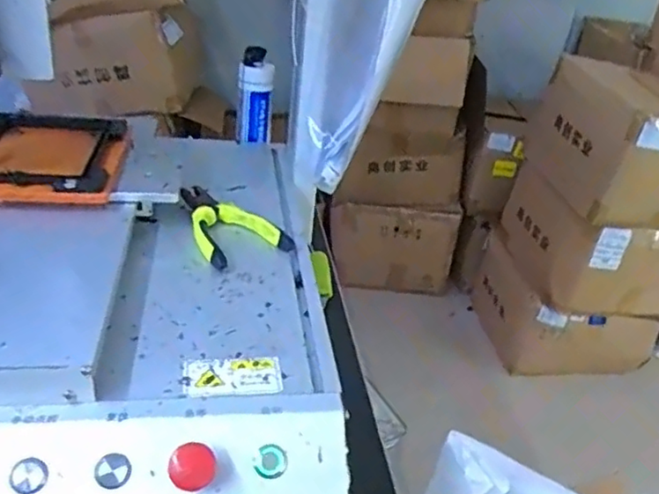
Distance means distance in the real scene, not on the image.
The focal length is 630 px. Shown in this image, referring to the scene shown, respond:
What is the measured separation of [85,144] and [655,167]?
1.30 m

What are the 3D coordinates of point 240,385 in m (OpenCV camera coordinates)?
(-0.064, 0.101, 0.466)

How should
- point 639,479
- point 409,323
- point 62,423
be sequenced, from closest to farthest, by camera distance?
point 62,423
point 639,479
point 409,323

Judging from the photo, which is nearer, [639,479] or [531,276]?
[639,479]

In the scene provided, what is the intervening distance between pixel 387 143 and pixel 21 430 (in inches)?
68.68

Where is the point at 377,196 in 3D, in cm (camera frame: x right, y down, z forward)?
(16.9, -17.6, 220.7)

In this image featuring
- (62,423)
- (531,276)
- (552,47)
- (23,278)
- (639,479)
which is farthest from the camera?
(552,47)

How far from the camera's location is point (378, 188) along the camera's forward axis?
2.19 meters

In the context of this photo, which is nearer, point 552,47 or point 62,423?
point 62,423

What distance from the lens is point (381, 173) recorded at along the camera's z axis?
2140 mm

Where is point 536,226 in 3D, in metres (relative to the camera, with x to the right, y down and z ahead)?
(0.607, -0.060, 1.834)

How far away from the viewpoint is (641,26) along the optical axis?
7.654ft

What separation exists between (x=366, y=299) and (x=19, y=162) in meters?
1.62

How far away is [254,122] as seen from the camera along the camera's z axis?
2.995 feet

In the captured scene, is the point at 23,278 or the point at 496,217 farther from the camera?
the point at 496,217

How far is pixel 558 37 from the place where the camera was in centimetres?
231.1

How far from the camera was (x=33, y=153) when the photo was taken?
68.7 cm

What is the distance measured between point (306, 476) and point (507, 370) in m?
1.56

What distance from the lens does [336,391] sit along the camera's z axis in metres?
0.47

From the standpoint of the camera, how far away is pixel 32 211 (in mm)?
600

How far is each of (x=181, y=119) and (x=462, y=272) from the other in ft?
3.58

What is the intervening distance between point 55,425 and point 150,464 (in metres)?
0.07

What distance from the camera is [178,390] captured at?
453 millimetres
